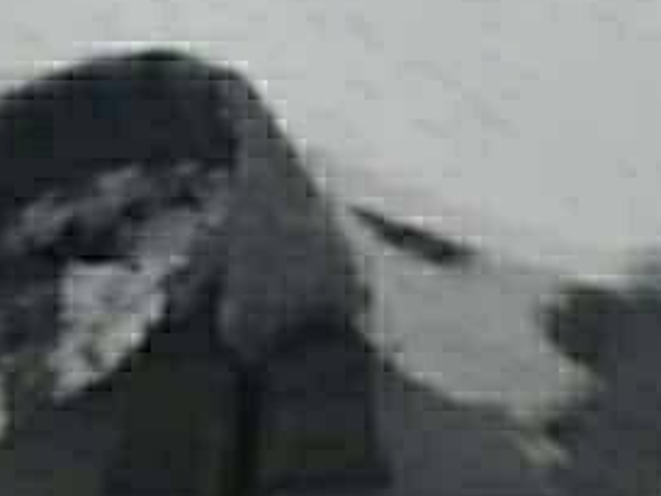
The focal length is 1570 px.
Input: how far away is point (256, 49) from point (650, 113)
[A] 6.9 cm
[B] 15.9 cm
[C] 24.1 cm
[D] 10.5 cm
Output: [A] 6.9 cm
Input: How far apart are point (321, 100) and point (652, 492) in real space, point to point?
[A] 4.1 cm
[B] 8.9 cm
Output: [B] 8.9 cm
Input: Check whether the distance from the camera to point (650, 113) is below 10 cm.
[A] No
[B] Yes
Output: [A] No
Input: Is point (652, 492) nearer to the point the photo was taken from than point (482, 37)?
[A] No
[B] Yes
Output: [B] Yes
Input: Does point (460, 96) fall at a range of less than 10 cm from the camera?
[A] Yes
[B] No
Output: [B] No
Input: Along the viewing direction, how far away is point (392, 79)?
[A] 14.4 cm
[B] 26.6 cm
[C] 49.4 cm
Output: [B] 26.6 cm
